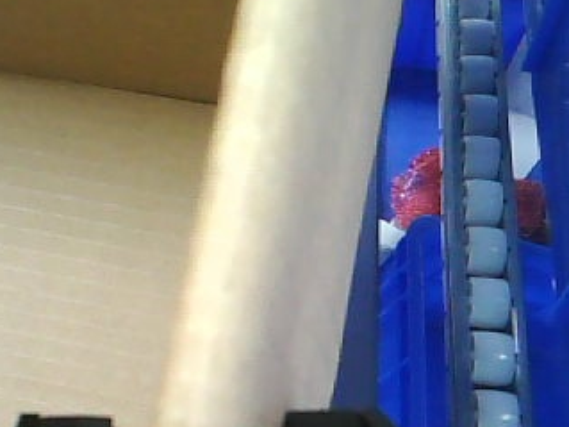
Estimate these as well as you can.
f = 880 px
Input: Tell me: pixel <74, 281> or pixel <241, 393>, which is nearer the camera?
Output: pixel <241, 393>
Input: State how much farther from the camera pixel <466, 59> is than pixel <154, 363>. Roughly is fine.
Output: 333 mm
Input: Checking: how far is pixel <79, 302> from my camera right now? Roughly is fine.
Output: 302 mm
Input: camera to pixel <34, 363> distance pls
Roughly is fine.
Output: 295 mm
